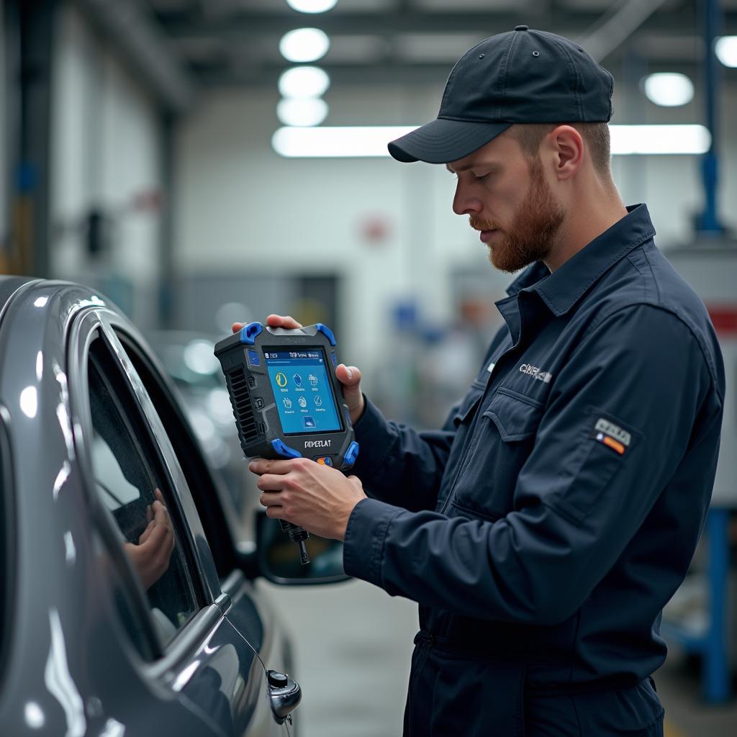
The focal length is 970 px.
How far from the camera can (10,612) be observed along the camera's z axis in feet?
3.10

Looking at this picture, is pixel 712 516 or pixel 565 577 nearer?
pixel 565 577

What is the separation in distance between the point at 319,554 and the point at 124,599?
1.08m

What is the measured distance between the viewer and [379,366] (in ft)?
54.2

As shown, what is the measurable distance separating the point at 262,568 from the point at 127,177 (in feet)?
42.6

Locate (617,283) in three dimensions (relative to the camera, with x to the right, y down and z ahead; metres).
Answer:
(0.37, -0.13, 1.45)

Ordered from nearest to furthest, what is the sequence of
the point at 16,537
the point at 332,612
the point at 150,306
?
the point at 16,537
the point at 332,612
the point at 150,306

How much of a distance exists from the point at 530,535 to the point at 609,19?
298 inches

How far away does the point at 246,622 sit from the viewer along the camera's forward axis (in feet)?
5.42

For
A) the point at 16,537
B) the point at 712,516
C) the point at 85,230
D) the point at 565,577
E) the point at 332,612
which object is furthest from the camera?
the point at 85,230

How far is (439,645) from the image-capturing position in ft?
5.10

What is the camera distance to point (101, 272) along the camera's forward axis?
37.6 feet

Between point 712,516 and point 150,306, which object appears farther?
point 150,306

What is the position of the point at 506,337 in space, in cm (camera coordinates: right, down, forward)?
(26, -6, 186)

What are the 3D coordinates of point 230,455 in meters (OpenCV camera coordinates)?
(-1.10, 0.69, 7.73)

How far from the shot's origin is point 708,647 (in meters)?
4.51

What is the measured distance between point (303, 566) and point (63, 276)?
8745mm

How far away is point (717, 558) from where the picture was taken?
4.49 m

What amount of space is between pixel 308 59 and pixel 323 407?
522 inches

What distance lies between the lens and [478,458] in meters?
1.52

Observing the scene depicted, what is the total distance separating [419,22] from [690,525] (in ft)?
40.6

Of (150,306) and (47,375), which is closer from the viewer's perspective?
(47,375)

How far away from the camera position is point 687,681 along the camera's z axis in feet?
15.9
